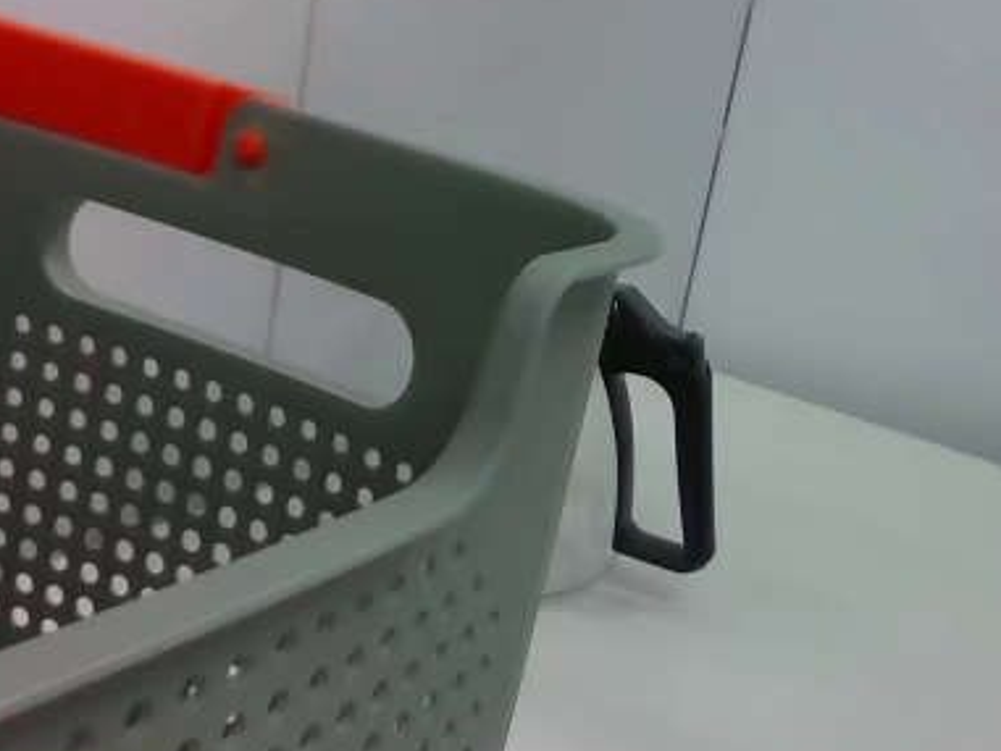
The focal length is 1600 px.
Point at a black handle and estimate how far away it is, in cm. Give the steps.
Position in the image: (642, 347)
Edges: (653, 307), (661, 564)
Apparent span = sqrt((661 - 653)**2 + (564 - 307)**2) = 257 px
Actual span ~ 10.1 cm
Distance from the camera = focal length * actual span / apparent span = 1600 * 10.1 / 257 = 62.9 cm
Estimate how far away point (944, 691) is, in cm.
59.3
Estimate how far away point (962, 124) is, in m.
0.89
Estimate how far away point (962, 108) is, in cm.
88.3
